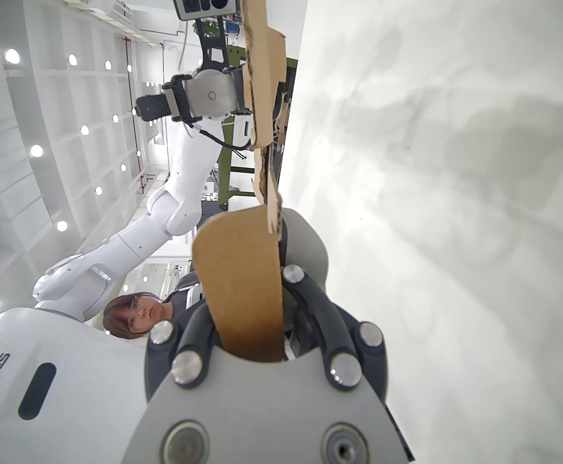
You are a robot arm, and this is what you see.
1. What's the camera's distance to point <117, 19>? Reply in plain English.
From the lens, point <117, 19> is about 454.1 cm away.
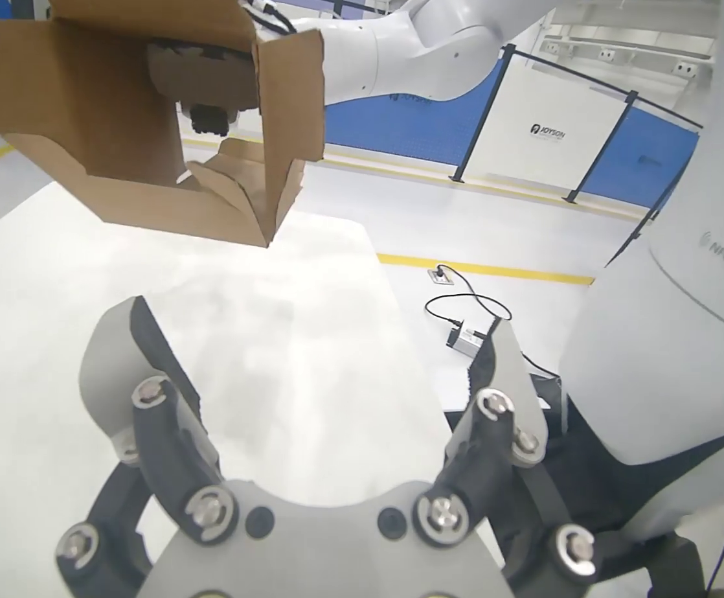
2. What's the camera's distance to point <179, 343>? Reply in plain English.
From the lens, point <179, 343> is about 31.3 cm away.
